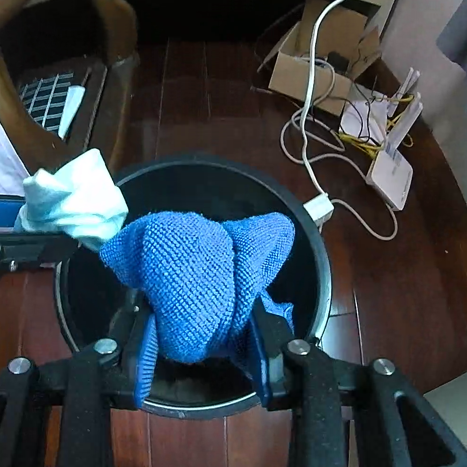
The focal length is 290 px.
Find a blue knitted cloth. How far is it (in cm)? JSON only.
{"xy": [202, 273], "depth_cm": 9.0}
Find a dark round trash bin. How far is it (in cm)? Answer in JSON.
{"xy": [218, 189], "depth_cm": 31.5}
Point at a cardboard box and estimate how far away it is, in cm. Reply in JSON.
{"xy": [342, 31], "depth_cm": 65.7}
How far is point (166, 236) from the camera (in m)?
0.092
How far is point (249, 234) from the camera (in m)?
0.105
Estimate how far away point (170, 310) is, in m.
0.088
